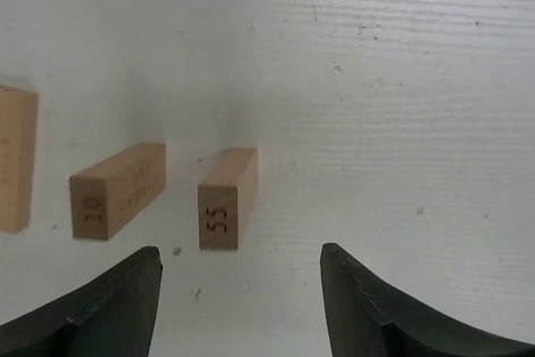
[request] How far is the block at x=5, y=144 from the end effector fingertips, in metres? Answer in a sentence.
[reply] I'd put it at 0.148 metres.
